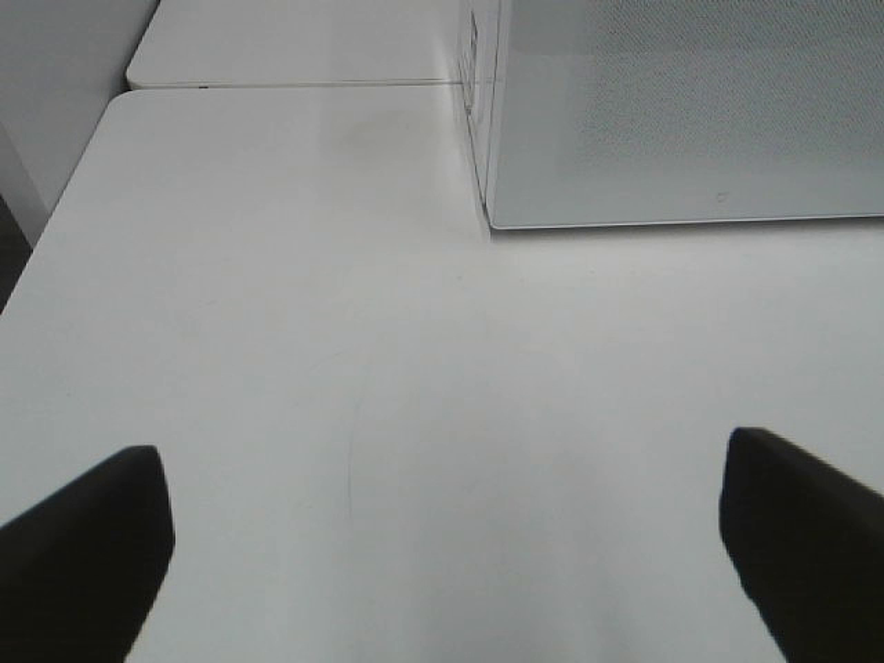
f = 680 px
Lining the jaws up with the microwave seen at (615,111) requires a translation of 13 centimetres right and 3 centimetres up.
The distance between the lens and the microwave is 47 centimetres.
